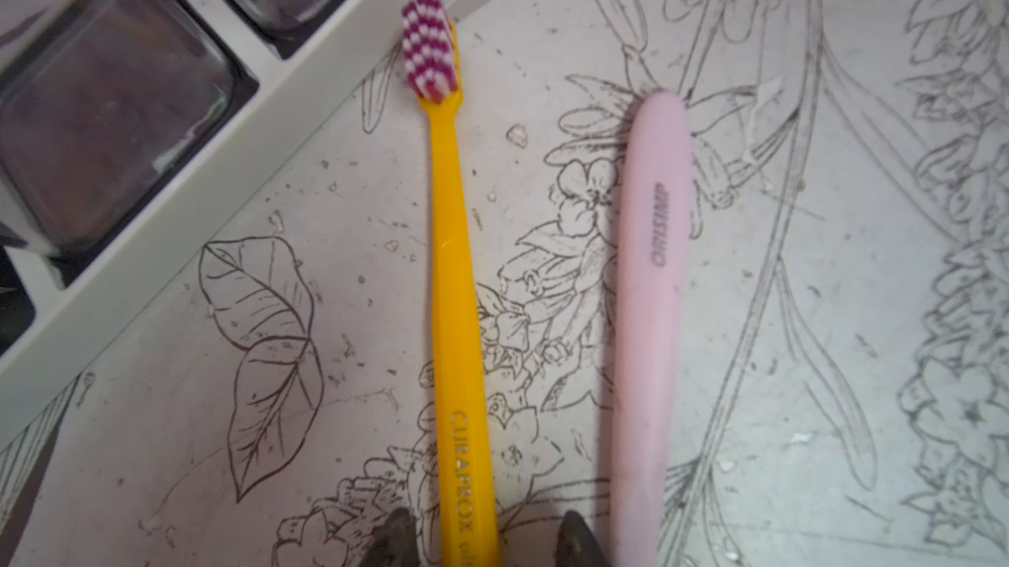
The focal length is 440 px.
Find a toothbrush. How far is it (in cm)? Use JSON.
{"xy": [654, 221], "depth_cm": 9.9}
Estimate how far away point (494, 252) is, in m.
0.111
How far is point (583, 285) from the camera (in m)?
0.106
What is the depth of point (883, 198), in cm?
10.0
